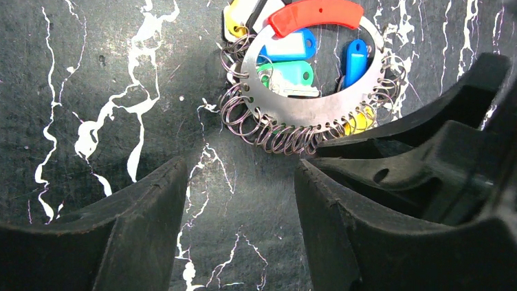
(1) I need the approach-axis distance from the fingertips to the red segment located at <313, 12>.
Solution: 10.6 centimetres
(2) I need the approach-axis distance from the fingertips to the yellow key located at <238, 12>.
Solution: 9.7 centimetres
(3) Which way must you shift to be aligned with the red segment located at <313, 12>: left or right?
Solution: right
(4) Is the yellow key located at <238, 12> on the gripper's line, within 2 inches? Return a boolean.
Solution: true
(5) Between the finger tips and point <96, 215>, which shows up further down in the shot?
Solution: point <96, 215>
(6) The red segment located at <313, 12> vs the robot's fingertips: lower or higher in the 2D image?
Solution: higher
